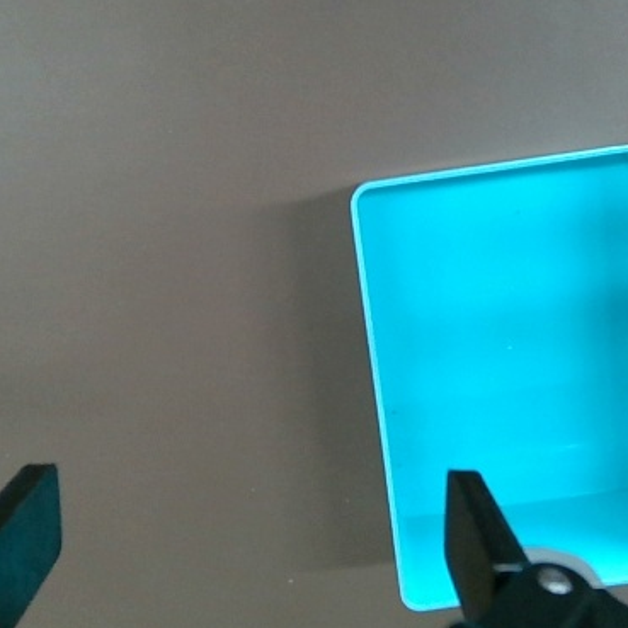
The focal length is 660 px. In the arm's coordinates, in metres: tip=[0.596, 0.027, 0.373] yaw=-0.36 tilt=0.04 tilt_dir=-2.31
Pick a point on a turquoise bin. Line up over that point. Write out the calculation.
Turquoise bin: pixel (542, 293)
Going straight down, the gripper lands at: (290, 246)
Offset right in the image ≈ 0.206 m
Offset up in the image ≈ -0.042 m
Image right, in the arm's axes = (cos(yaw), sin(yaw)) = (cos(-0.36), sin(-0.36)) = (0.936, -0.352)
Image up, in the arm's axes = (-sin(yaw), cos(yaw)) = (0.352, 0.936)
Move = offset right × image right + offset up × image up = 0.206 × (0.936, -0.352) + (-0.042) × (0.352, 0.936) = (0.178, -0.112) m
New position = tip + move = (0.596, 0.027) + (0.178, -0.112) = (0.774, -0.085) m
Distance to move = √(0.178² + (-0.112)²) = 0.210 m
Lined up before the move (within 0.02 m)? 0.210 ≥ 0.02, so no
